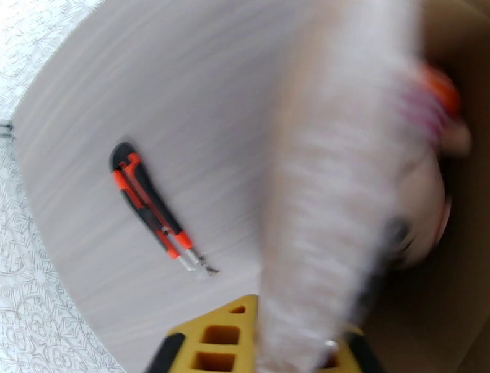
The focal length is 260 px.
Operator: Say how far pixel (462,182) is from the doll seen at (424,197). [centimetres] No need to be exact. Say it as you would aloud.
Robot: six centimetres
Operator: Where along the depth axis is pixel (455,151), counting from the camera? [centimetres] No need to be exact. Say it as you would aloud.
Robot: fifteen centimetres
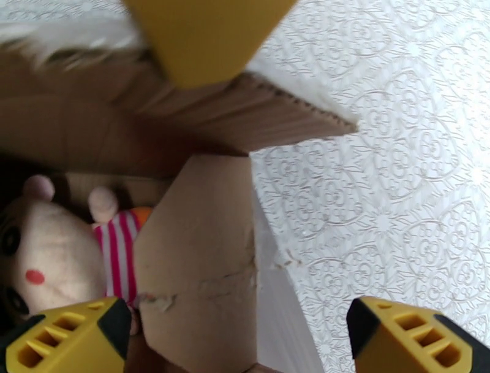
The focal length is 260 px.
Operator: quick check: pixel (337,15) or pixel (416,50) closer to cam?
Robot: pixel (416,50)
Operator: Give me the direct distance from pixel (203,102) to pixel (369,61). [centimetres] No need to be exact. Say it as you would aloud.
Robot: forty-five centimetres
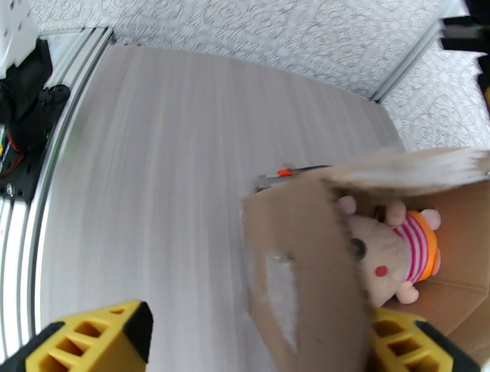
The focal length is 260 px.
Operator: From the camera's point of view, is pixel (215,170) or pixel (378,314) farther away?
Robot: pixel (215,170)
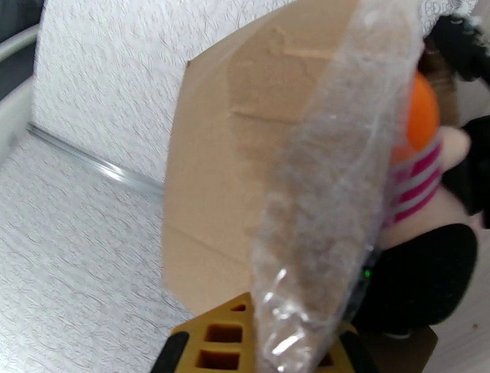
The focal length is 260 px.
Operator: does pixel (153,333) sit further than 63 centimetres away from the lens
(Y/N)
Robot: N
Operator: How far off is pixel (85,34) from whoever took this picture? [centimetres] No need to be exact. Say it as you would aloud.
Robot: forty-two centimetres
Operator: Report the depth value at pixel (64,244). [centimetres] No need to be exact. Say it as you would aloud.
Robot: forty-six centimetres
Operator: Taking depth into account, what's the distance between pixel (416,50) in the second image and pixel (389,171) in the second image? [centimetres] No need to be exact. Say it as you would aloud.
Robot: twenty-four centimetres
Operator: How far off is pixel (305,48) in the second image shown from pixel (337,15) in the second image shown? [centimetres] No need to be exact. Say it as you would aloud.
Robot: eleven centimetres
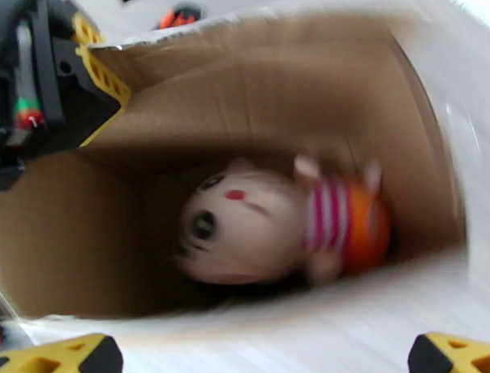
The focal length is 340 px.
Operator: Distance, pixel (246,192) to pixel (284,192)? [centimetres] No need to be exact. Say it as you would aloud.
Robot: three centimetres
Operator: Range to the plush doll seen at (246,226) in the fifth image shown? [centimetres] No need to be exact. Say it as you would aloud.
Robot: twenty-four centimetres
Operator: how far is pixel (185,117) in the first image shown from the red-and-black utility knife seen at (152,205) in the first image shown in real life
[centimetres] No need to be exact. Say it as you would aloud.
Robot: ten centimetres
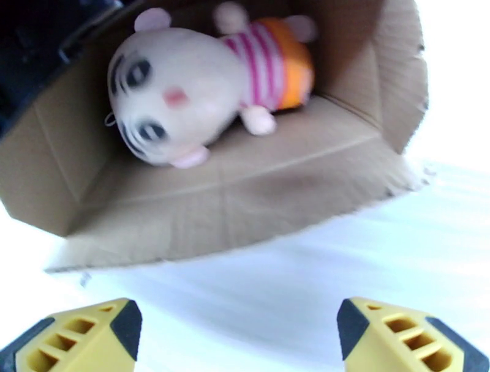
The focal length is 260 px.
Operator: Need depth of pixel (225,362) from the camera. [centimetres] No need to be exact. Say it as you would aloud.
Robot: twenty-two centimetres
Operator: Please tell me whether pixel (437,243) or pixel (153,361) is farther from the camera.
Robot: pixel (437,243)
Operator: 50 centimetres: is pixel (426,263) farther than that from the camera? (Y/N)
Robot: N
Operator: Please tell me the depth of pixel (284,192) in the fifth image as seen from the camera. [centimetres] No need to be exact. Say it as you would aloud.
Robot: twenty-four centimetres
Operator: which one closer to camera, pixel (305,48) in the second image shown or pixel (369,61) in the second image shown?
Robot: pixel (369,61) in the second image shown
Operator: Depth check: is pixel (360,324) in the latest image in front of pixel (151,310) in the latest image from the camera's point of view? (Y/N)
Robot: Y
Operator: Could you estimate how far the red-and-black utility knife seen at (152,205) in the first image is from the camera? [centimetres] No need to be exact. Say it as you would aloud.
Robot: twenty-eight centimetres
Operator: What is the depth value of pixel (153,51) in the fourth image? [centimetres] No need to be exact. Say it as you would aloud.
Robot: forty-seven centimetres
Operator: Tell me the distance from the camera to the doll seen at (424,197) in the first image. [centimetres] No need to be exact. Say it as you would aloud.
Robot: fourteen centimetres
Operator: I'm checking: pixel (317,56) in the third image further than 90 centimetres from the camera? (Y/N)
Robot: N
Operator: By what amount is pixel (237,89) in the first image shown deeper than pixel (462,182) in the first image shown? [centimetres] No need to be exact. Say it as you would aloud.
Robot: eleven centimetres
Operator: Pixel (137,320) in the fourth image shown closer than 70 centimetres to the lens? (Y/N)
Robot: Y
